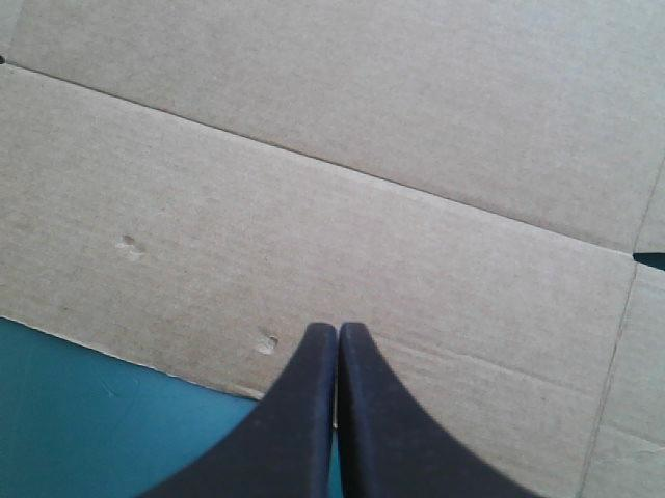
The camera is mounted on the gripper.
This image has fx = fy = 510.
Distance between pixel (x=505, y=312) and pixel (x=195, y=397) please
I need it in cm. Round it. 14 cm
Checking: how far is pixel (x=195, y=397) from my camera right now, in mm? 219 mm
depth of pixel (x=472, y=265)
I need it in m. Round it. 0.23 m
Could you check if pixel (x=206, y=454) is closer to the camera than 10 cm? yes
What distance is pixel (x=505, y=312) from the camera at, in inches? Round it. 9 in
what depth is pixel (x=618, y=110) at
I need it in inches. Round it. 10 in
